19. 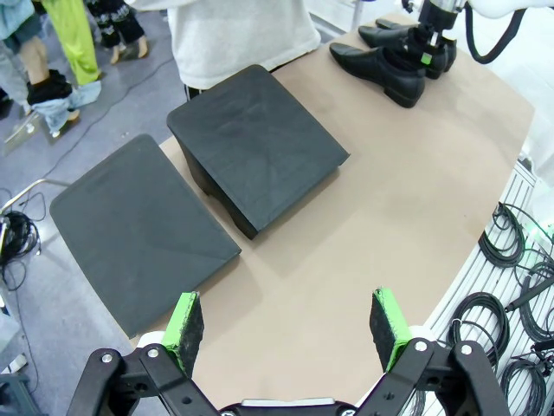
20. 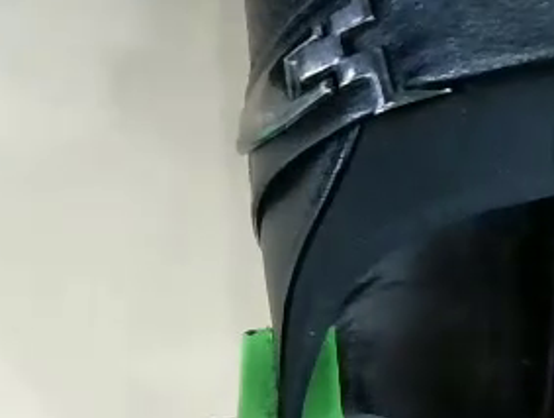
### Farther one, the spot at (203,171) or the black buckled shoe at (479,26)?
The spot at (203,171)

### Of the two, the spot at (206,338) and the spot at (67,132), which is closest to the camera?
The spot at (67,132)

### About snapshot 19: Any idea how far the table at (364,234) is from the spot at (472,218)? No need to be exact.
Approx. 10in

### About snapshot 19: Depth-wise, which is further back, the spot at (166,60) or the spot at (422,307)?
The spot at (166,60)

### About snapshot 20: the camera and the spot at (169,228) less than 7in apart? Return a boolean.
False

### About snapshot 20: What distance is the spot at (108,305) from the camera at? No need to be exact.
Approx. 12in

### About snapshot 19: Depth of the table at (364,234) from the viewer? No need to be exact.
Approx. 21in

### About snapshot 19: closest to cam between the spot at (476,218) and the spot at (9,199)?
The spot at (476,218)

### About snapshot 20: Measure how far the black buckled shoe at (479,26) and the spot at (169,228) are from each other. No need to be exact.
Approx. 9in

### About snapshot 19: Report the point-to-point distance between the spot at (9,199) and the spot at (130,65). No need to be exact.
Approx. 53in

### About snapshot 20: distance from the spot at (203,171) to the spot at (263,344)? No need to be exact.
Approx. 6in

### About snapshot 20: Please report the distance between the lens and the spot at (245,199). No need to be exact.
Approx. 11in

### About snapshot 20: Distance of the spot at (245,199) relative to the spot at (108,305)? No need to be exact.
Approx. 3in

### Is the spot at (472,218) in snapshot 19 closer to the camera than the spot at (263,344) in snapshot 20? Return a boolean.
False

